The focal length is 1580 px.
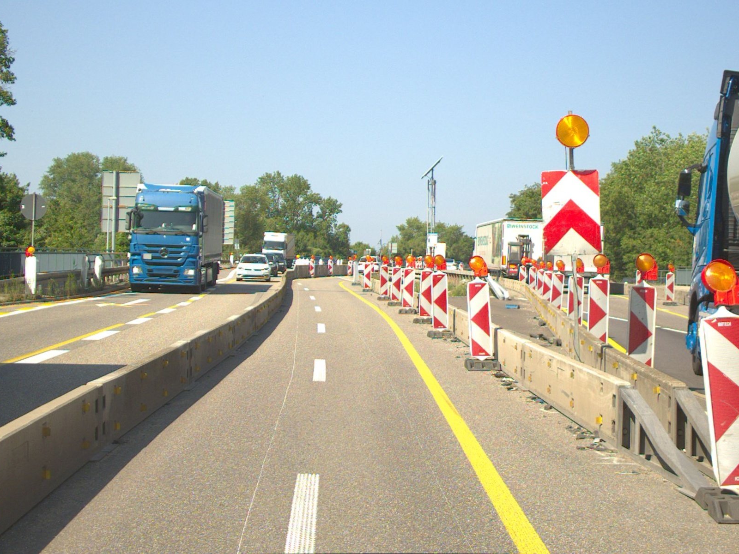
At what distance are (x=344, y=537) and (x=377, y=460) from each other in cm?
331

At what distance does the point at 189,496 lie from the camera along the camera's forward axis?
10.0 meters

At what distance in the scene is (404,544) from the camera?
27.7 ft

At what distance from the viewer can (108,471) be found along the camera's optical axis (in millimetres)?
11150

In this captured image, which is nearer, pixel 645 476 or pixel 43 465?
pixel 43 465

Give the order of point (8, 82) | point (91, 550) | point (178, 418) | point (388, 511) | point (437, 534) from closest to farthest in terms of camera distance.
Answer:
point (91, 550) < point (437, 534) < point (388, 511) < point (178, 418) < point (8, 82)

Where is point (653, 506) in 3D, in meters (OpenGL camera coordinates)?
(1.75, -1.40, -9.73)

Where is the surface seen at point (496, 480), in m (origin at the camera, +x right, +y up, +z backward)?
(0.88, -1.39, -10.89)

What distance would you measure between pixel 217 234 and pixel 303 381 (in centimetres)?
3956

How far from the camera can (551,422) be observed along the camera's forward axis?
14.6 meters

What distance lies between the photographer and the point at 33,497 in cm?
892

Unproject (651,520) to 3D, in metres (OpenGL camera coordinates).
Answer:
(1.65, -1.42, -9.27)

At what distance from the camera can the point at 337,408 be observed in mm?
15834

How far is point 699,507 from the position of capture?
32.0 feet

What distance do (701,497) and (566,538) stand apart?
1.65m

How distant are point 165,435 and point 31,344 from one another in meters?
12.8

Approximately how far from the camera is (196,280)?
5775 cm

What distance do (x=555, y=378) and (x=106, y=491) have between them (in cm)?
707

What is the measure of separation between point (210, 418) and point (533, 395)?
4277 mm

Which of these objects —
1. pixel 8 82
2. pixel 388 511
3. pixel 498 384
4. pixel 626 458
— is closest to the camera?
pixel 388 511

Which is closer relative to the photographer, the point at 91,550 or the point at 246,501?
the point at 91,550

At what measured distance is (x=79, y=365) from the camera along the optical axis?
69.0 ft

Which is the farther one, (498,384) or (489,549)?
(498,384)
